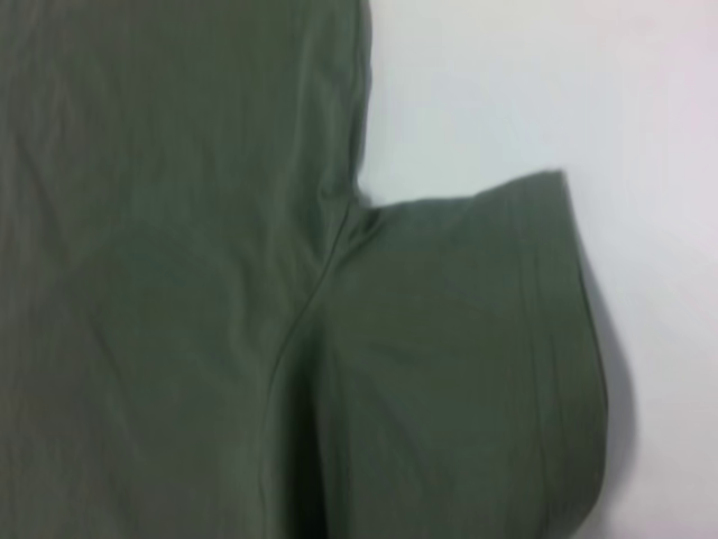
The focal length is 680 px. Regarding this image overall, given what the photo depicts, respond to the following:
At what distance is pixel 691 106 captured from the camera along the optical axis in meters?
0.248

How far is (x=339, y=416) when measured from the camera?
10.98 inches

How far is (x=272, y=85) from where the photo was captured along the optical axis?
1.128 feet

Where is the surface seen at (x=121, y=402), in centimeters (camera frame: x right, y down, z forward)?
(-12.0, 6.4, 33.8)

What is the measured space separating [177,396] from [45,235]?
151mm

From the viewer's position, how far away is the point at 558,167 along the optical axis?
0.267 m

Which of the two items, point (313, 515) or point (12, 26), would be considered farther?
point (12, 26)

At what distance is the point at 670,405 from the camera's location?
228 mm

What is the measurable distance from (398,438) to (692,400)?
0.344 feet

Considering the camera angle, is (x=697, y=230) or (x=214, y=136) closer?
(x=697, y=230)

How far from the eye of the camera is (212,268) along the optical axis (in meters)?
0.333

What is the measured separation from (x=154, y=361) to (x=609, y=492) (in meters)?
0.215

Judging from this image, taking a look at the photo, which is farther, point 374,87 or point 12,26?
point 12,26

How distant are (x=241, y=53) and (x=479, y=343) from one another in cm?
20.5

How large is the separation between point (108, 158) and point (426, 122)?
197 millimetres

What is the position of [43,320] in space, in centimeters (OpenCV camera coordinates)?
(-17.9, 2.7, 38.1)

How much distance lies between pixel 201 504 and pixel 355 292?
0.375ft

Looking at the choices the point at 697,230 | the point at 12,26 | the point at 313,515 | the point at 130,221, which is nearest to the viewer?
the point at 697,230

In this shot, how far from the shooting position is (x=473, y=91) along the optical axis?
11.52 inches

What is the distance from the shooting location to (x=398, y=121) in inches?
12.10

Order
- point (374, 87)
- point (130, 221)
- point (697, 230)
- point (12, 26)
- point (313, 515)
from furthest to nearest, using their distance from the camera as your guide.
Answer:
1. point (12, 26)
2. point (130, 221)
3. point (374, 87)
4. point (313, 515)
5. point (697, 230)

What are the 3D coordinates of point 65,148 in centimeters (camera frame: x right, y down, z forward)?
(-18.1, -7.4, 41.3)

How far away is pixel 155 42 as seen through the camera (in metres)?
0.398
